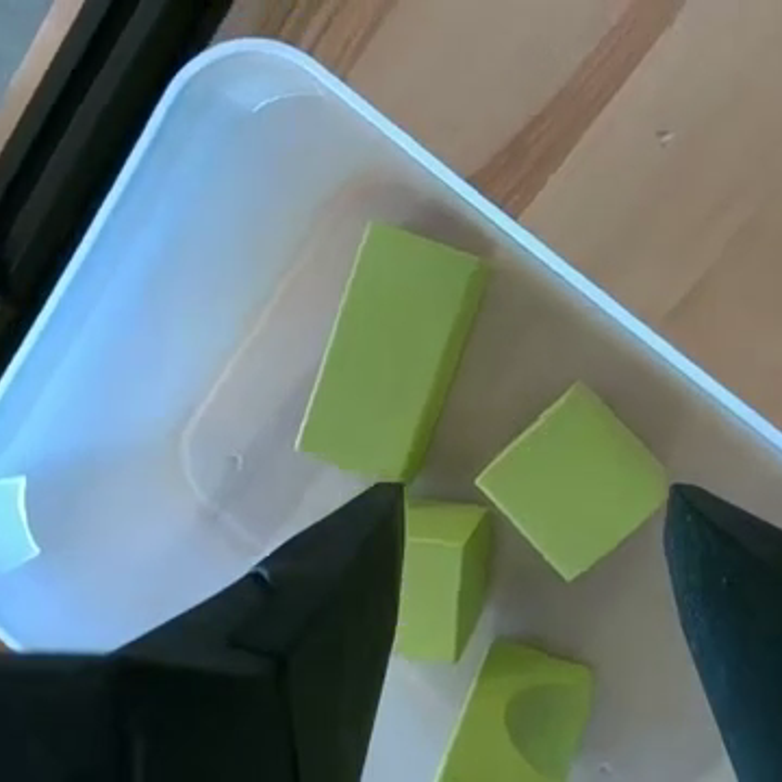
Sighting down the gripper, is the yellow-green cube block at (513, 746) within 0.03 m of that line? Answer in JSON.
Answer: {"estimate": false}
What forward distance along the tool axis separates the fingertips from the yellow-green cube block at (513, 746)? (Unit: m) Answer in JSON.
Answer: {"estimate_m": 0.015}
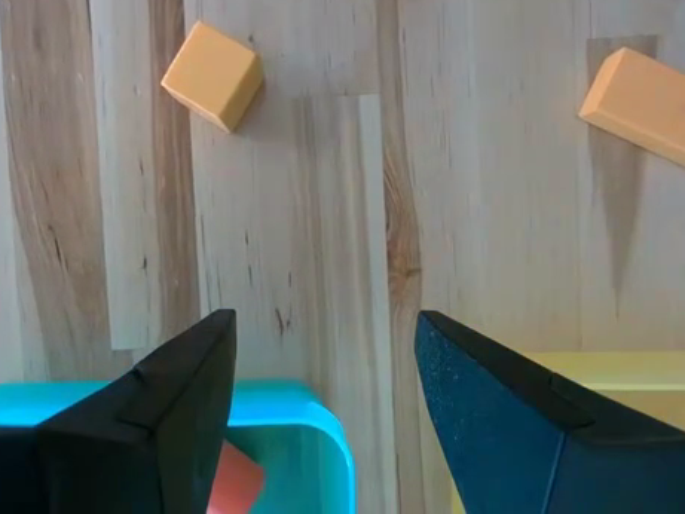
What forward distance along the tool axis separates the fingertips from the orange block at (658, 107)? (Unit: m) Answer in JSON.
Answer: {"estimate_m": 0.116}
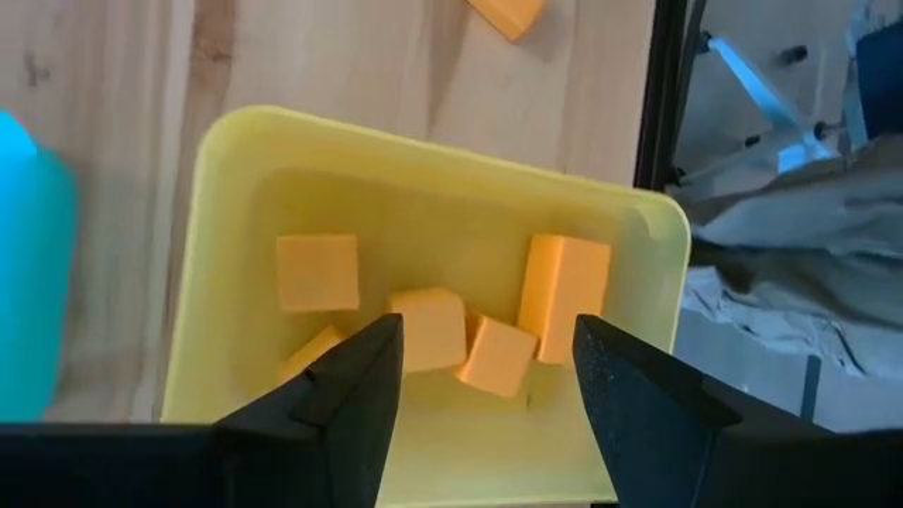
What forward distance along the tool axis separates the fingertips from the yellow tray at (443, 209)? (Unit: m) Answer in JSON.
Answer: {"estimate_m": 0.125}
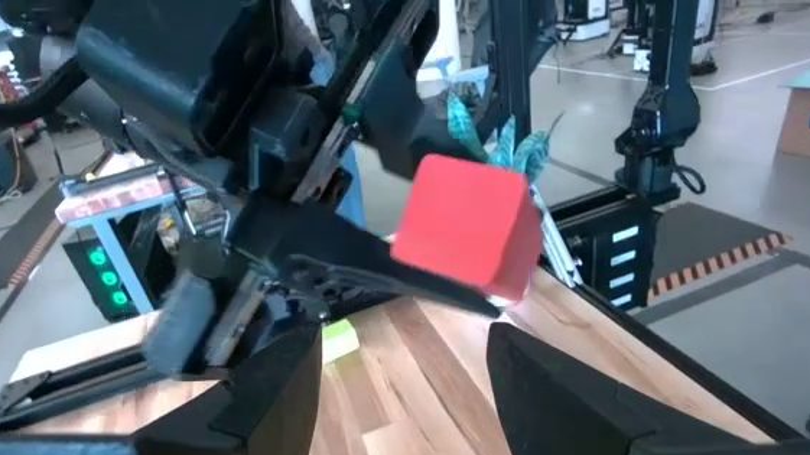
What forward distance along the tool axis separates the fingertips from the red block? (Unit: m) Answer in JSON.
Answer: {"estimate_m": 0.017}
